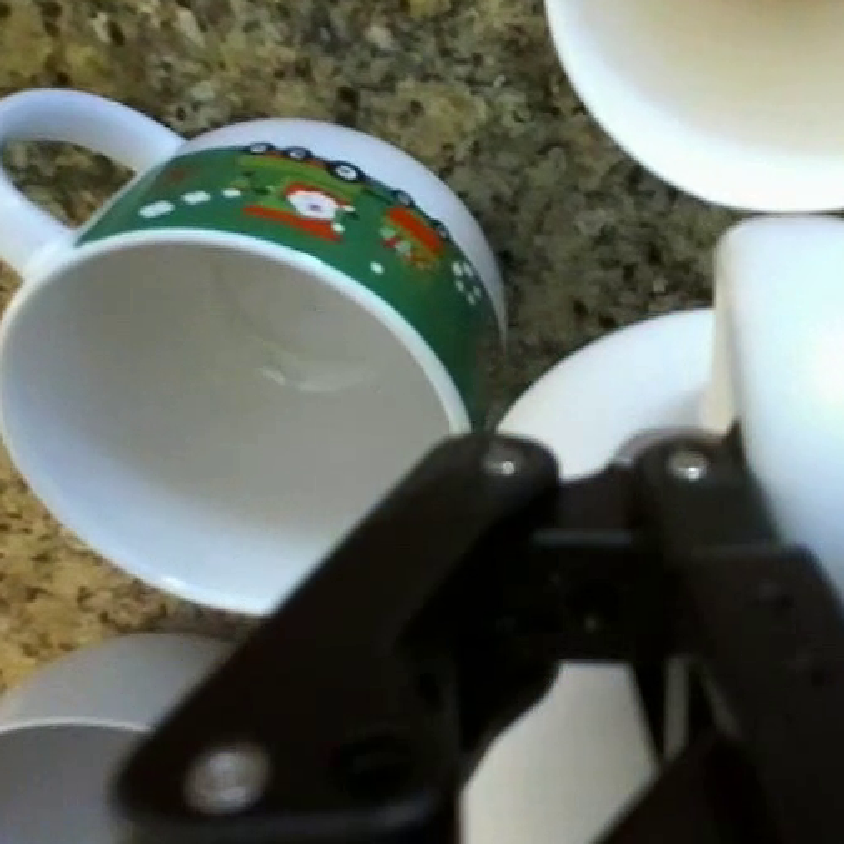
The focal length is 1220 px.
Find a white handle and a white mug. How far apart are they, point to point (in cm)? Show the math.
White handle: at (45, 114), depth ≈ 30.8 cm
White mug: at (245, 343), depth ≈ 35.8 cm
Difference in the image plane ≈ 7.1 cm
Depth difference = 35.8 − 30.8 = 5.0 cm
Straight-line distance = √(difference in the image plane² + depth difference²) = √(7.1² + 5.0²) = 8.7 cm
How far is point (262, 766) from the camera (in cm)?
8.5
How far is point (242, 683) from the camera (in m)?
0.093
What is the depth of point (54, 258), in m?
0.277
